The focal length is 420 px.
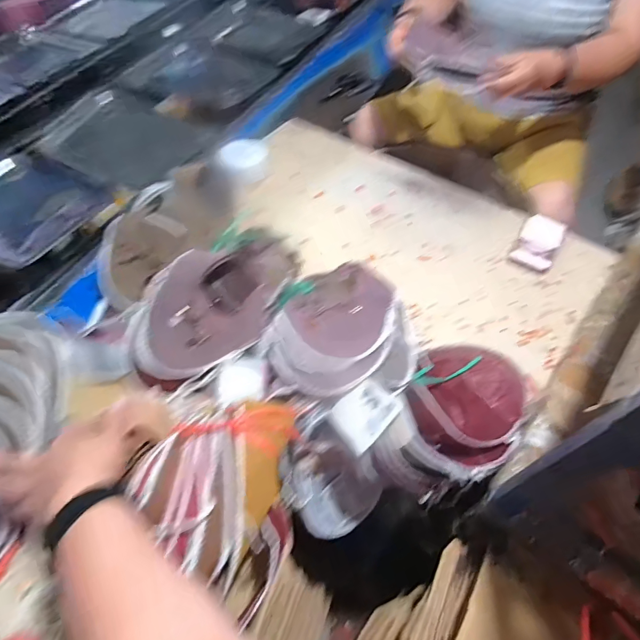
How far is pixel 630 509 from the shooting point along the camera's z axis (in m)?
0.487

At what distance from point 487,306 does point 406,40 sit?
565 mm

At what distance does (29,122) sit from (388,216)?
1.015 m

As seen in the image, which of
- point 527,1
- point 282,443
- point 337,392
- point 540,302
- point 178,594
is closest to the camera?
point 178,594

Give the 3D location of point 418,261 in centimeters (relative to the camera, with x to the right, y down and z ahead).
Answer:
(20.0, -11.3, 84.4)

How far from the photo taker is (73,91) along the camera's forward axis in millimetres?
1285

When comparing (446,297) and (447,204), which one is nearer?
(446,297)

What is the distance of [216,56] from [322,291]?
1214 mm

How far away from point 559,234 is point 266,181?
645mm

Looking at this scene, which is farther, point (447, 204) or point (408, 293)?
point (447, 204)

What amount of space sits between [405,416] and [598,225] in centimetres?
205.4

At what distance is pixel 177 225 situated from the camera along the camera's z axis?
0.829 meters

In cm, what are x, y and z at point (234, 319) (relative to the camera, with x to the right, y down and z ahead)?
(-12.8, 0.2, 65.3)

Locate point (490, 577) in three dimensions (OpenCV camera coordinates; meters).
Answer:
(0.195, 0.295, 0.453)

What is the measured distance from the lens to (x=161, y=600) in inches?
10.48

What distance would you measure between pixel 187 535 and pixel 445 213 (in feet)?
2.584

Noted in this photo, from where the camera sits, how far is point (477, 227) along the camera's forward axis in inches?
34.51

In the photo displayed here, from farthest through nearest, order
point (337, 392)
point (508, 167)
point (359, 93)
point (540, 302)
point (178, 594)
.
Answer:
point (359, 93), point (508, 167), point (540, 302), point (337, 392), point (178, 594)

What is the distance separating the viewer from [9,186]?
3.442 ft

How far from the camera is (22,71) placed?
1418mm

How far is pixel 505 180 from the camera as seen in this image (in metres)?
1.072

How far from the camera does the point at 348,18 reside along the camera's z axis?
1572 mm

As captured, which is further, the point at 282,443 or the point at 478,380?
the point at 478,380
